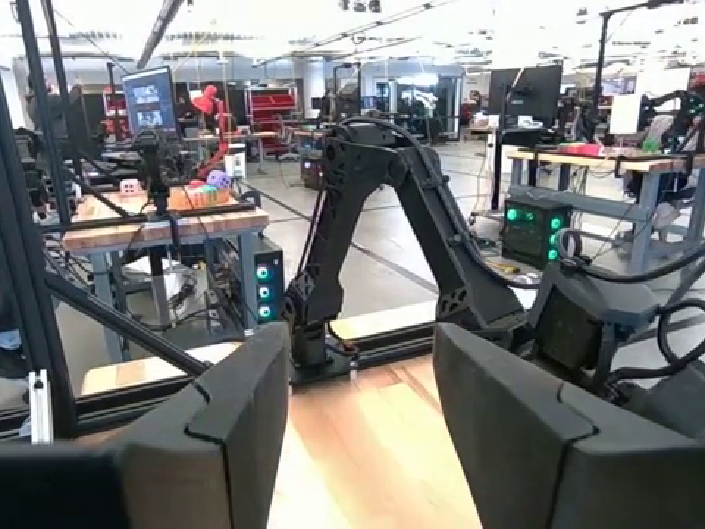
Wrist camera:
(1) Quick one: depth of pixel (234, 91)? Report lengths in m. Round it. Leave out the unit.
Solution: 5.3
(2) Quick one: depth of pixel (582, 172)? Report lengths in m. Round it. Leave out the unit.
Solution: 3.9
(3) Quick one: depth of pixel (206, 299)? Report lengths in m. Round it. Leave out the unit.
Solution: 2.7
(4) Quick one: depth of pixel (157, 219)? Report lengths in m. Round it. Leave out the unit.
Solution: 1.8
